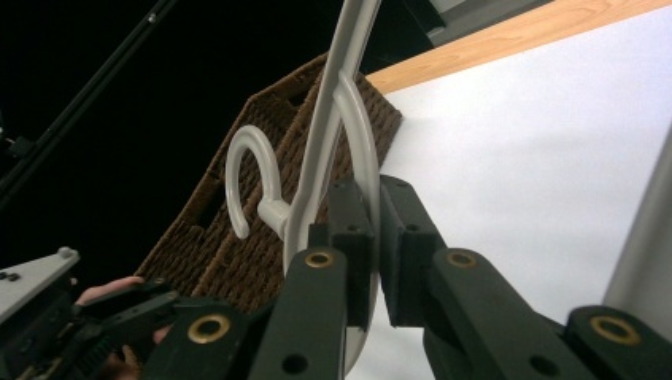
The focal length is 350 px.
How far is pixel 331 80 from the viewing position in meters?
0.106

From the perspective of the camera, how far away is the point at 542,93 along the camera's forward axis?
0.305 meters

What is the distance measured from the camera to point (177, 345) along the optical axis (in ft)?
0.174

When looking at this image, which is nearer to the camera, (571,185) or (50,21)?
(571,185)

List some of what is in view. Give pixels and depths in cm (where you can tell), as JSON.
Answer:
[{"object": "basket", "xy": [261, 239], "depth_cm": 33.3}, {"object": "hook", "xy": [232, 178]}]

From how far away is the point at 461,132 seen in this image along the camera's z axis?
13.72 inches

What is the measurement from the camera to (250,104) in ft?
1.893

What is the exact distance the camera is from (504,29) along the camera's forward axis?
0.421 m

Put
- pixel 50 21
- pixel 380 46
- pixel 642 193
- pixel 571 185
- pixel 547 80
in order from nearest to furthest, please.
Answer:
pixel 642 193 → pixel 571 185 → pixel 547 80 → pixel 50 21 → pixel 380 46

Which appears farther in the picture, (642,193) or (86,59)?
(86,59)

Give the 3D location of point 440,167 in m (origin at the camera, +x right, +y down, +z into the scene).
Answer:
(0.104, -0.022, 0.343)

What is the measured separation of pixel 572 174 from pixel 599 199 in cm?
2.8

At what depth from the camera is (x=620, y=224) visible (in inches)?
8.23

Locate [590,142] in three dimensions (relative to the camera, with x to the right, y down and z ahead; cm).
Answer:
(18.5, -3.5, 25.0)

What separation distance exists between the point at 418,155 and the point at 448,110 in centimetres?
6.1

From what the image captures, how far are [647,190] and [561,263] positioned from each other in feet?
0.216

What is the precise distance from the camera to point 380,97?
0.415m

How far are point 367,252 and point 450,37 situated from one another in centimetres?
170.2
